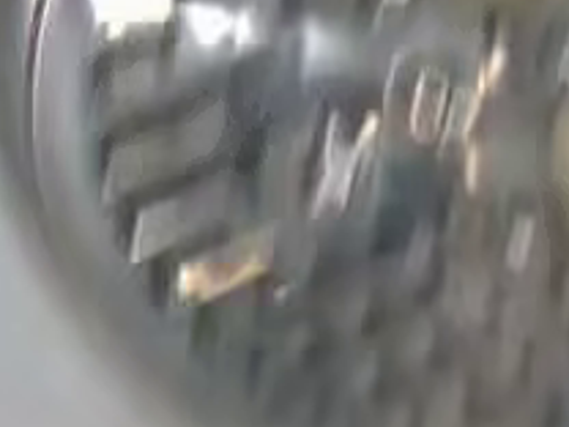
Q: Guess how far pixel (64, 409) is from the lens.
Options: 44.6 centimetres | 72.6 centimetres
A: 44.6 centimetres
Q: Pixel (31, 379) from pixel (515, 203), distance?
Options: 14.8 centimetres | 44.3 centimetres | 25.6 centimetres
A: 25.6 centimetres
Q: Pixel (31, 379) vs pixel (417, 154), which is nearer the lens?
Options: pixel (31, 379) | pixel (417, 154)
A: pixel (417, 154)
Q: How far back from the lens is pixel (209, 220)?
Options: 32.2 centimetres | 15.4 centimetres
A: 32.2 centimetres
